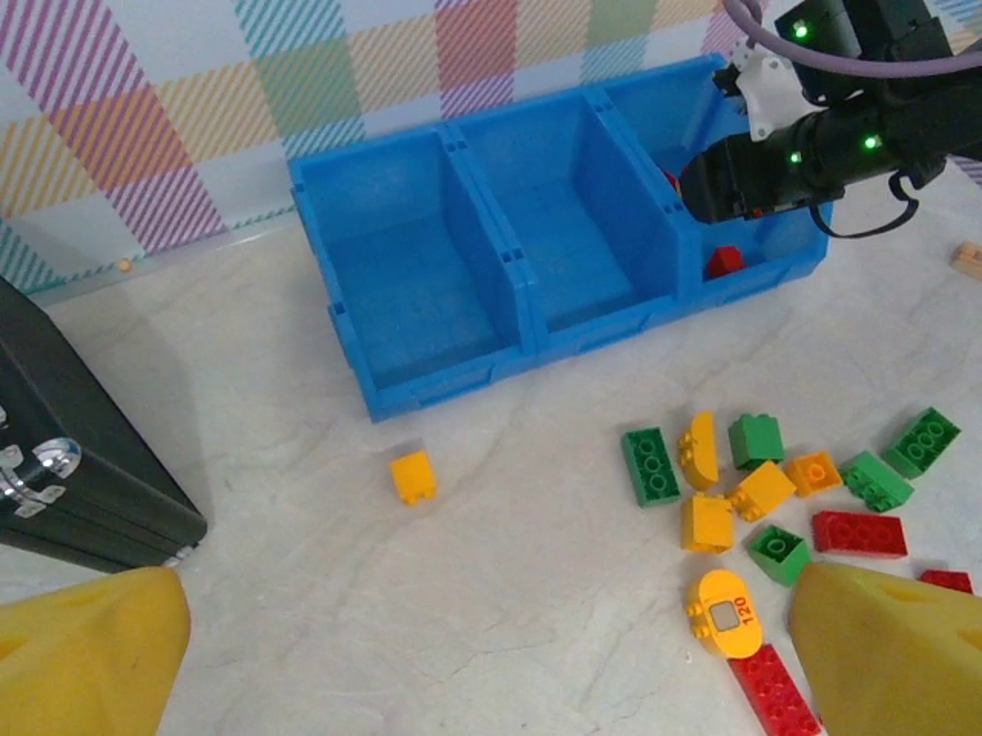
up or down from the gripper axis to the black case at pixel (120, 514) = down
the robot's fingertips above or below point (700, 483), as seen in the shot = below
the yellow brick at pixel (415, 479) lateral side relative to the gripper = left
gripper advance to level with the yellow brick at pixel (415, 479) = 34.4 cm
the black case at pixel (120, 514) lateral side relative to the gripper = left
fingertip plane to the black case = 23.2 cm
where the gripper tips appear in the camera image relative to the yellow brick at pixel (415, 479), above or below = below
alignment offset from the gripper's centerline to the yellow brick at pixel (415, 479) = left 5.6 cm and down 23.0 cm
